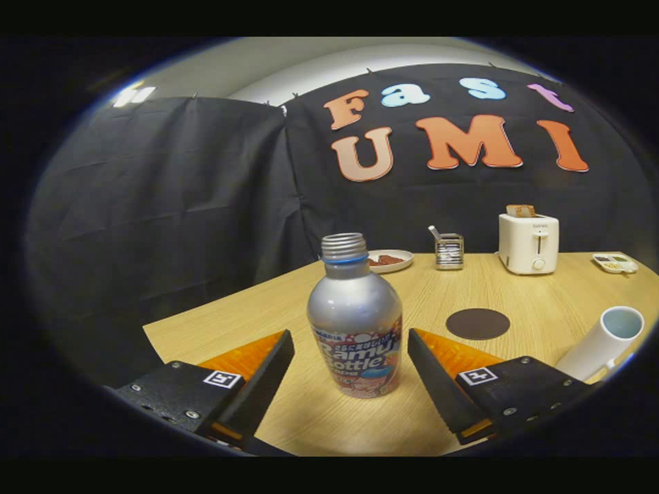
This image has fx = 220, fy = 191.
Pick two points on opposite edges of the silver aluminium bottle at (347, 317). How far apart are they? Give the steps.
Real size ~ 6.8 cm
Opposite edges: (312, 329), (400, 300)
Apparent size = sqrt((400 - 312)**2 + (329 - 300)**2) = 93 px
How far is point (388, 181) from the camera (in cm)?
101.0
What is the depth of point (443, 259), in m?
0.590
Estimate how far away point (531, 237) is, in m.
0.388
